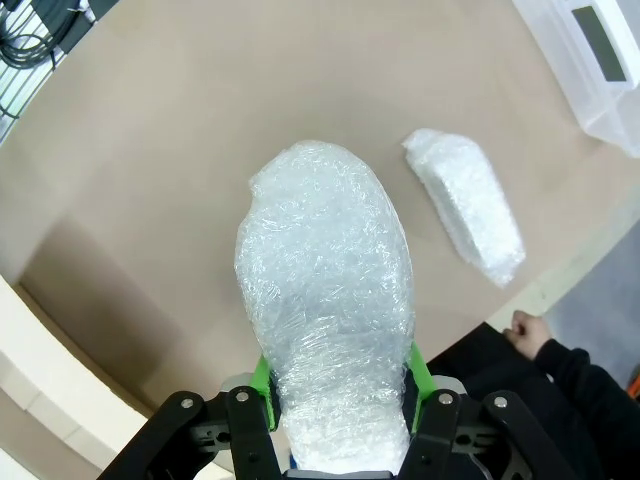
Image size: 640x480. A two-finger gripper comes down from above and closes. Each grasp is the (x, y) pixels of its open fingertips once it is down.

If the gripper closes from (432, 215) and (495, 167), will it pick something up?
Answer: Yes

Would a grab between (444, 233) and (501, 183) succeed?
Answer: Yes

